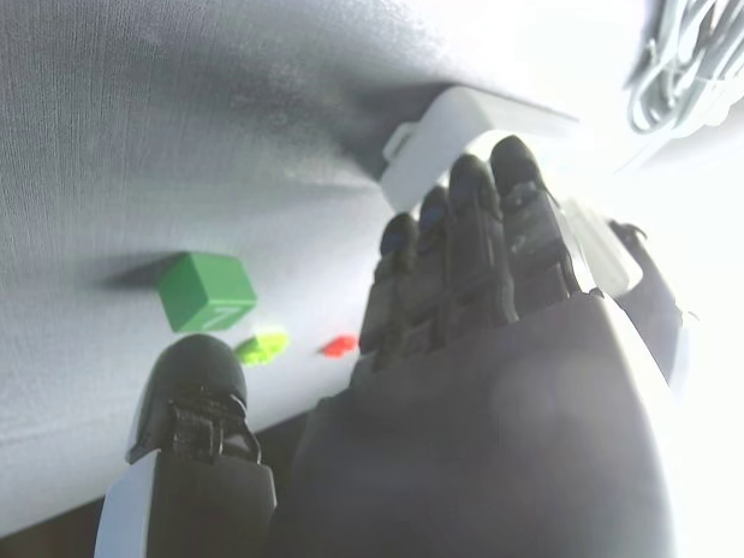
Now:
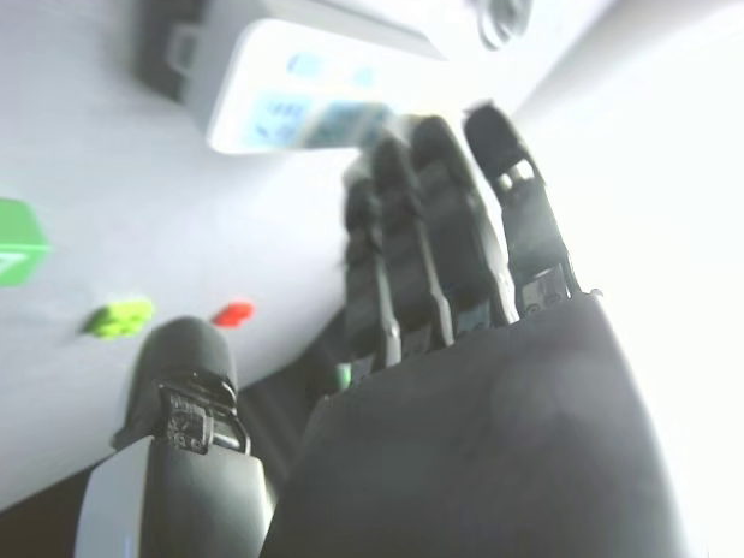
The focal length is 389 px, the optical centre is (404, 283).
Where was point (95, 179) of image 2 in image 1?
[292, 241]
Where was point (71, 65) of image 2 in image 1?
[316, 158]
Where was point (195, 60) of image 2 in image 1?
[403, 149]
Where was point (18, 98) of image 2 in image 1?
[270, 182]
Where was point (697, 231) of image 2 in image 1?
out of view
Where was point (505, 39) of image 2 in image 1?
[653, 124]
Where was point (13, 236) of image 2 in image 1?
[237, 292]
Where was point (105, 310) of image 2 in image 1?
[252, 341]
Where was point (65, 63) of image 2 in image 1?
[313, 156]
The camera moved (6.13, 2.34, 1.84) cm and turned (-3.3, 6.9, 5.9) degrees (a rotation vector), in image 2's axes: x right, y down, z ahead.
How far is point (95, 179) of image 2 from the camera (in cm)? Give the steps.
Match in image 1: (292, 241)
Lens distortion: small
With the camera's turn undone = (292, 241) rotated by (3.3, -6.9, -5.9) degrees = (233, 231)
Parallax in x = 233 - 95 = 138 px
Pixels from centre = 233 - 404 = -171 px
Depth = (focal length × move right - pixels from centre × move ahead) / parallax = (389 × 6.13 - (-171) × 1.84) / 138 = (2384.57 - (-314.64)) / 138 = 2699.21 / 138 = 19.6 cm
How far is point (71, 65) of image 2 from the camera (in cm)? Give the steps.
Match in image 1: (316, 158)
Lens distortion: too large to triangulate
Depth ≈ 14.4 cm
